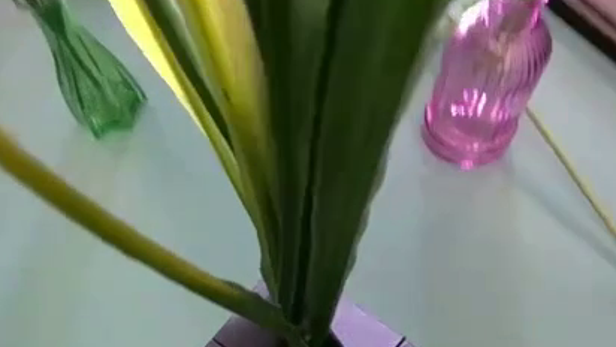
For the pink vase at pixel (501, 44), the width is 5.8 centimeters.
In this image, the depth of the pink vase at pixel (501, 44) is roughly 27.7 centimeters.
